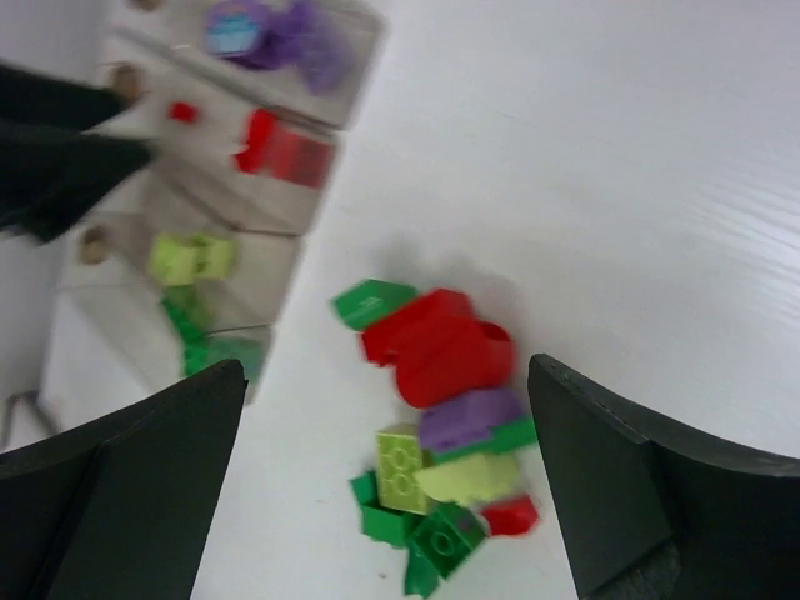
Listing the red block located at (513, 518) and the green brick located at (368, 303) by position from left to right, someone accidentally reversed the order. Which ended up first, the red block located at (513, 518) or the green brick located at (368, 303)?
the red block

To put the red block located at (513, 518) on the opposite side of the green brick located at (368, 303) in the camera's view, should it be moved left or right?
left

